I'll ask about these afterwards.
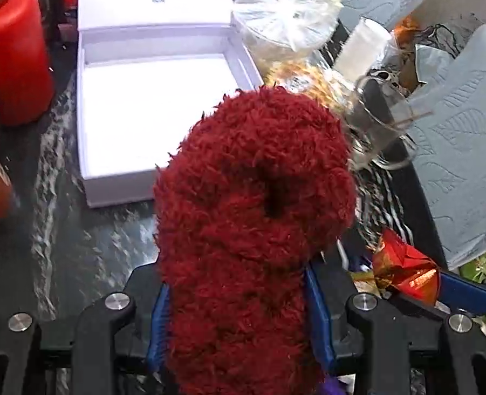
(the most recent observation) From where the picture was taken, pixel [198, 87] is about 17.0in away.
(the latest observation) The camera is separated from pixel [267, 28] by 15.6in.
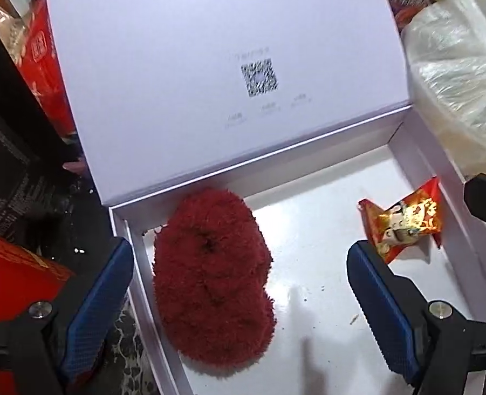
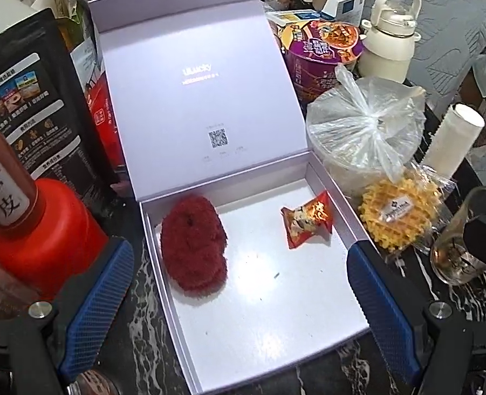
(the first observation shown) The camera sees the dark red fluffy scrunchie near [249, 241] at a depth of 3.4in.
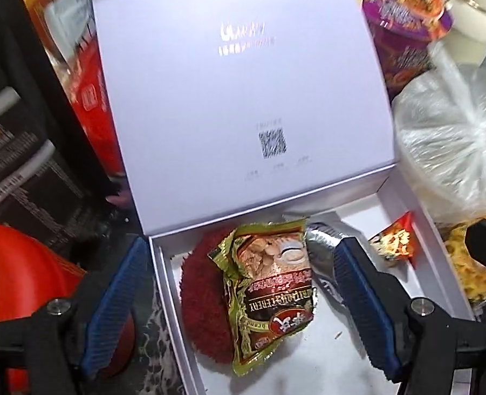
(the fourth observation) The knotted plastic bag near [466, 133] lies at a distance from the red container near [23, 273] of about 12.9in.
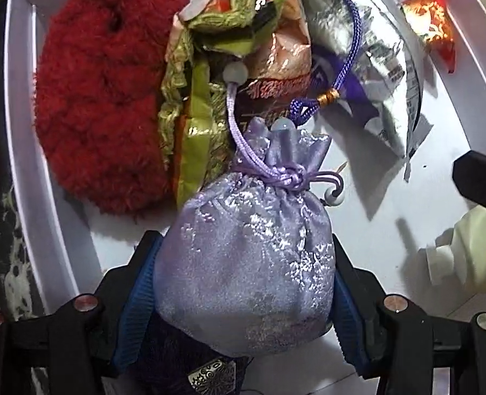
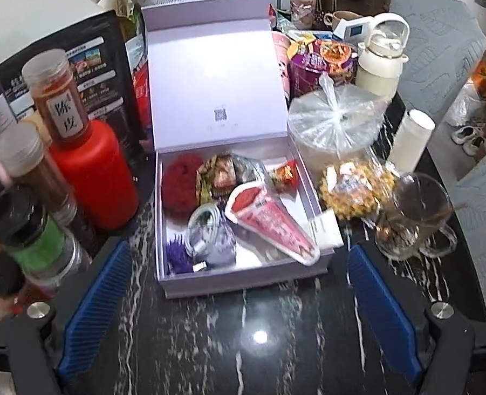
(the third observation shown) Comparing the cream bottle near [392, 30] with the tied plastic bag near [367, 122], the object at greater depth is the cream bottle.
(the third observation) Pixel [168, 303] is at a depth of 12.9in.
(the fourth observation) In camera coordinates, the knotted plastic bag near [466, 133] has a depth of 9.2in.
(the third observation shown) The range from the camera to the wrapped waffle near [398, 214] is 14.3in.
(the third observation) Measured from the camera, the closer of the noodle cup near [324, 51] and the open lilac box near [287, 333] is the open lilac box.
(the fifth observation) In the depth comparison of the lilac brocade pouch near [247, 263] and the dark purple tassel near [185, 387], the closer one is the lilac brocade pouch.
